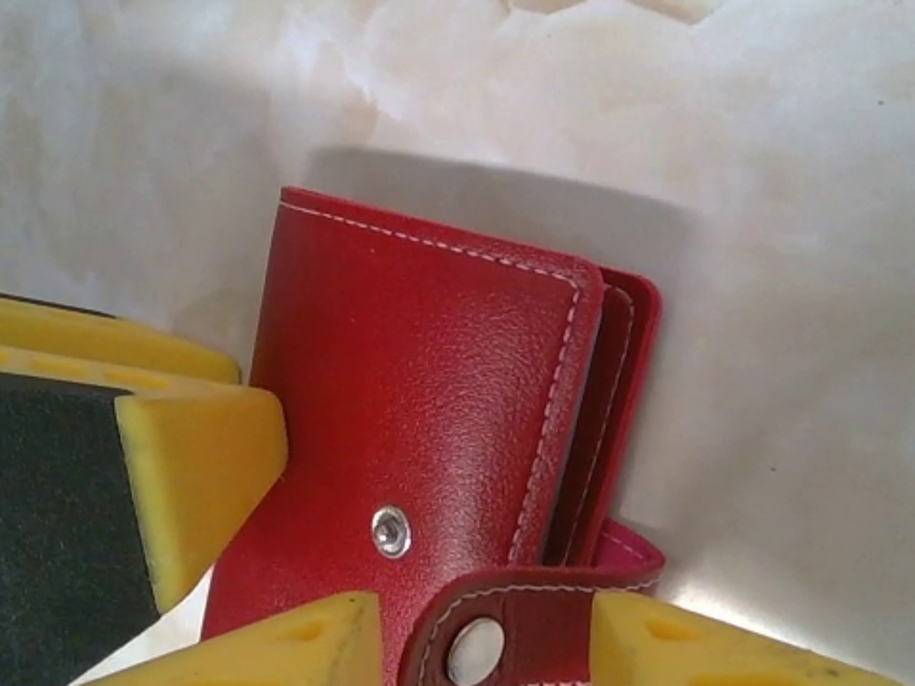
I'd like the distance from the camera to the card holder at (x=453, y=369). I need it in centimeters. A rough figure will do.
12 cm
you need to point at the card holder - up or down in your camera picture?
Up
